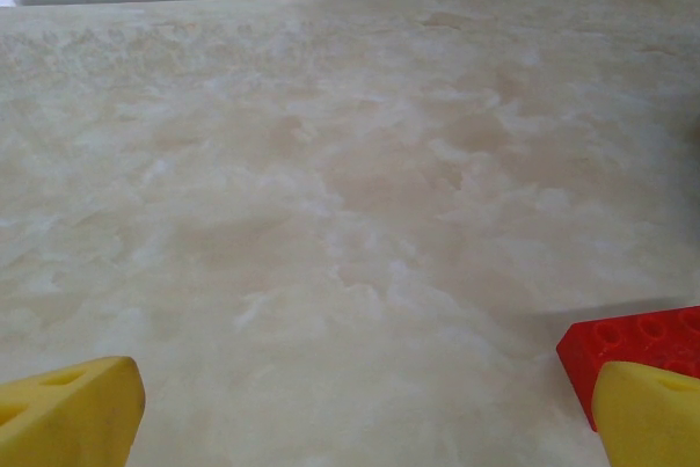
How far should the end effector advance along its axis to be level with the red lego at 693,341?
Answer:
about 5.1 centimetres
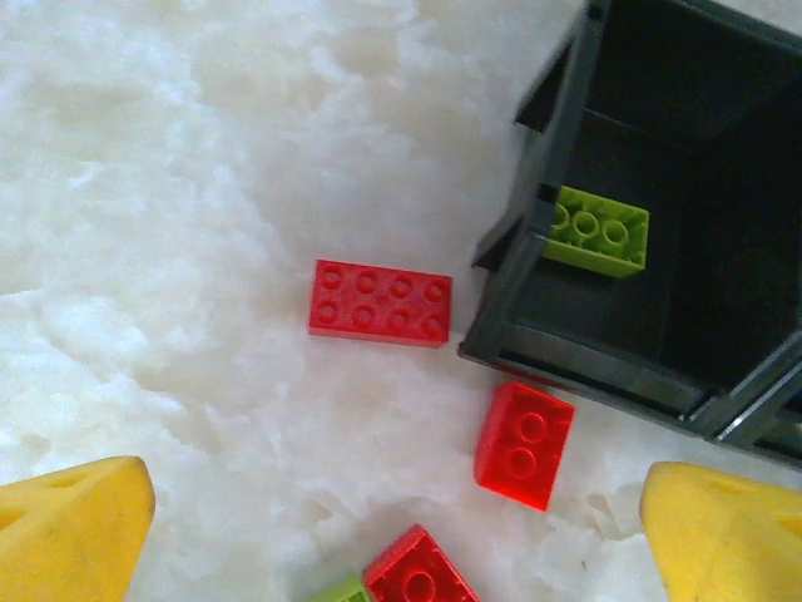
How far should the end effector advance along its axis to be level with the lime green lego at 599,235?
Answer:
about 16.6 centimetres
